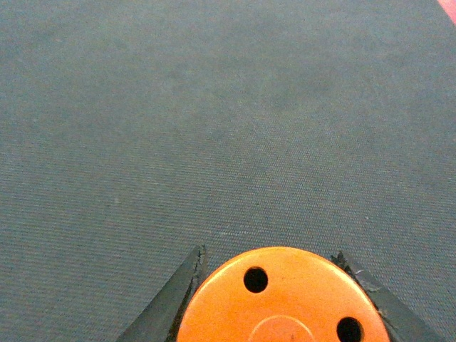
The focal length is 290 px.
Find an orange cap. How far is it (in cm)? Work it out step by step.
Location: (273, 293)
Opposite edges: (194, 294), (365, 294)
Size in the image = 365 - 194 = 171 px
True size: about 4.1 cm
Depth = focal length * true size / size in the image = 290 * 4.1 / 171 = 7.0 cm
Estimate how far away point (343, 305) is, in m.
0.066
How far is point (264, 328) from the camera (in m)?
0.065
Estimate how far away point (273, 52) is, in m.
0.348
